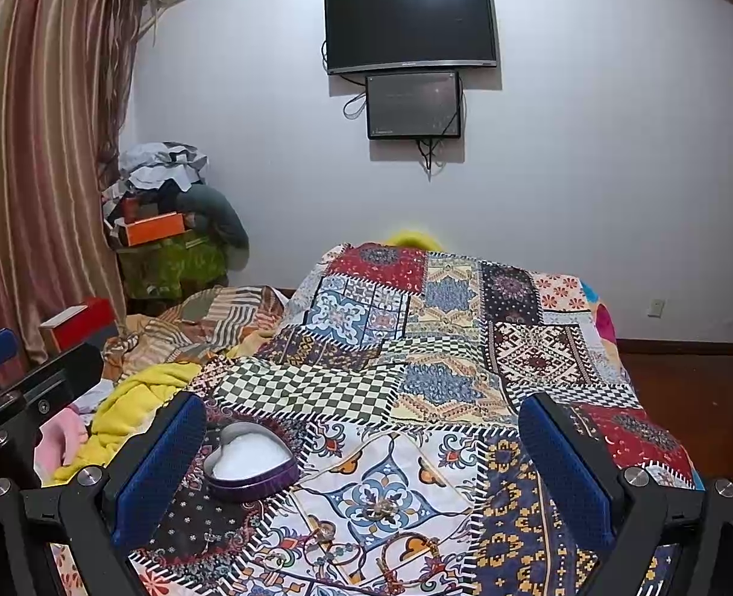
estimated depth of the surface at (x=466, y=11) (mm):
1154
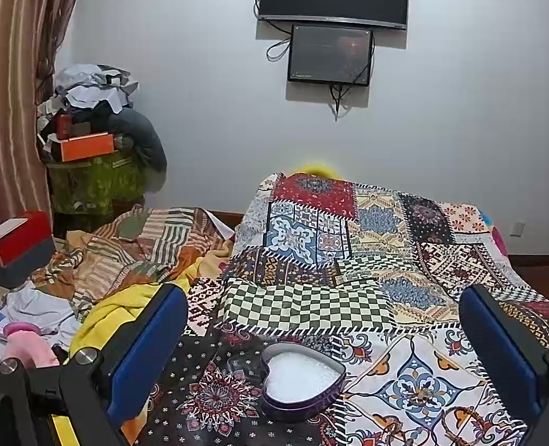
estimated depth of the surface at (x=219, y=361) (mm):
377
